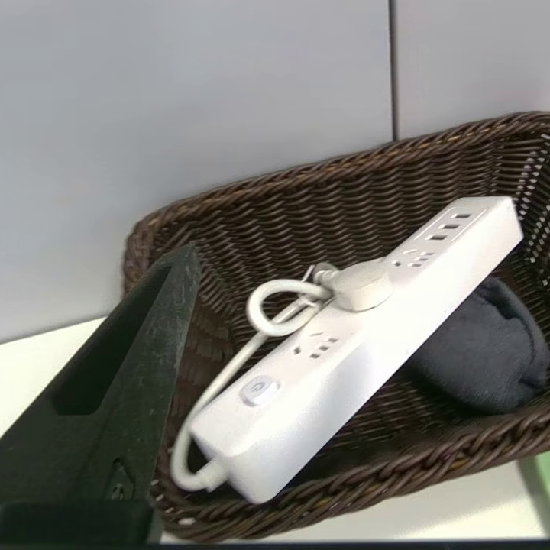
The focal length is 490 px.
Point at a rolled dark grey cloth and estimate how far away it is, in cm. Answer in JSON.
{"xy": [487, 354], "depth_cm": 28.7}
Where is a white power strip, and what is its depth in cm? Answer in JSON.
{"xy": [352, 343], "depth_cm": 24.5}
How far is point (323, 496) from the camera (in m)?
0.222
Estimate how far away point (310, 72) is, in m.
0.269
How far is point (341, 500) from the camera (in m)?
0.220
